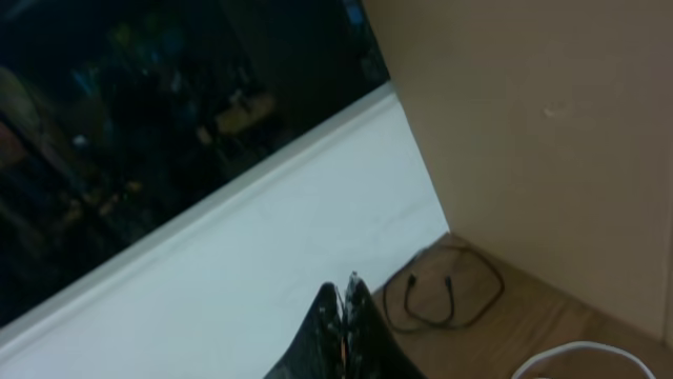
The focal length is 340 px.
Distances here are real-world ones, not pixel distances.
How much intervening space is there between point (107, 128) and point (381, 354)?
7.479 feet

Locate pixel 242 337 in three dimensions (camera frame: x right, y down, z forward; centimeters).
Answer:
(-17.3, 28.5, 64.8)

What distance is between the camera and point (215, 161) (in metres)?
2.196

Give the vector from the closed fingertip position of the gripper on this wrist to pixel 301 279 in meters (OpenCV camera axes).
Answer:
(-0.063, 0.145, 0.578)

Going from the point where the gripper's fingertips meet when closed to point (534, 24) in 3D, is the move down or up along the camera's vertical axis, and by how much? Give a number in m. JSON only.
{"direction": "up", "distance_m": 0.206}

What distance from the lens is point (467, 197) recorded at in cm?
67.0

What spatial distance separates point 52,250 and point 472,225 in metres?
2.311

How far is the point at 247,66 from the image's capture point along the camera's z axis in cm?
210.4

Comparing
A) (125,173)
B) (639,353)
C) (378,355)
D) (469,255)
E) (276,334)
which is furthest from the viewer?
(125,173)

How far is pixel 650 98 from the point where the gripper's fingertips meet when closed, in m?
0.384

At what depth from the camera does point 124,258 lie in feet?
1.772

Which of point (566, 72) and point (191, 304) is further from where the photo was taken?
point (191, 304)

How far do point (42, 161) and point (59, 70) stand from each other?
501 mm

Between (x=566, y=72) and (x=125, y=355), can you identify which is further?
(x=125, y=355)

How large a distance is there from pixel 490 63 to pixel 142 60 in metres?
2.008

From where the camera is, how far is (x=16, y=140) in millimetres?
1770

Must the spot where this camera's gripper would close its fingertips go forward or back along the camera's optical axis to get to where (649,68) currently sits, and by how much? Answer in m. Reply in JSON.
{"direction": "forward", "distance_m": 0.205}

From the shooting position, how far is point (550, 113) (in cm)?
40.4

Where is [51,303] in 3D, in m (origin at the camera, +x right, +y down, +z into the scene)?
(-0.431, 0.177, 0.516)

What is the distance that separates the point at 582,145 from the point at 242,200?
0.486 metres

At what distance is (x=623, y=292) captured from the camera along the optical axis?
491 mm

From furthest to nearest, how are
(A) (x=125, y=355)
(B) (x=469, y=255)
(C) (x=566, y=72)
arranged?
(B) (x=469, y=255) → (A) (x=125, y=355) → (C) (x=566, y=72)

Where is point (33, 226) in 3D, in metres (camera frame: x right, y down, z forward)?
(-1.685, 0.219, 1.897)

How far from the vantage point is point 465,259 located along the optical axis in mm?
747

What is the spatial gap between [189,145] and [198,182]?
0.241m

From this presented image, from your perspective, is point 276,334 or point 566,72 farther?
point 276,334

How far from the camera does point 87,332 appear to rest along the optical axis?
519mm
